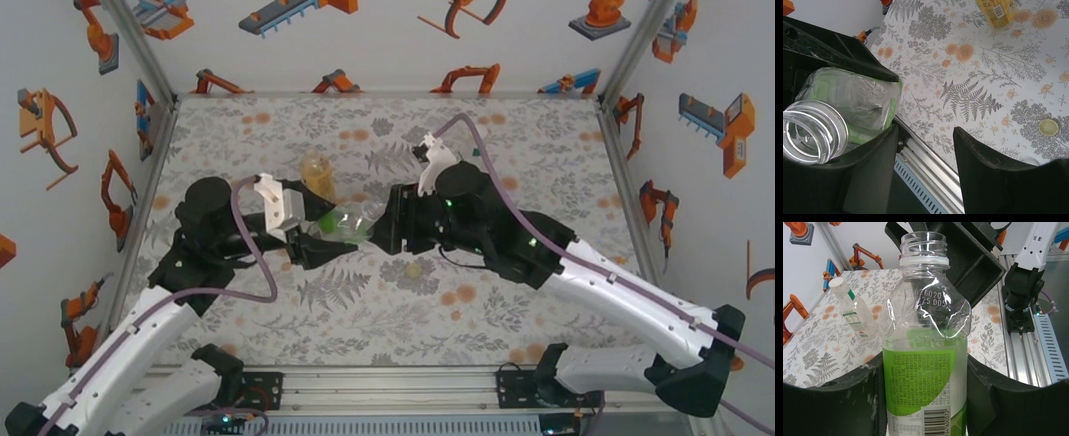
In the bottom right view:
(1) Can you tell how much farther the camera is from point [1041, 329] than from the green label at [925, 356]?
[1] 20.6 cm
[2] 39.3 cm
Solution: [2] 39.3 cm
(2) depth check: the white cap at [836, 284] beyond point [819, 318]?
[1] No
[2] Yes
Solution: [1] No
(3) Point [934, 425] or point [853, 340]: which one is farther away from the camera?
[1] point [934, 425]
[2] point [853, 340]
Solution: [2] point [853, 340]
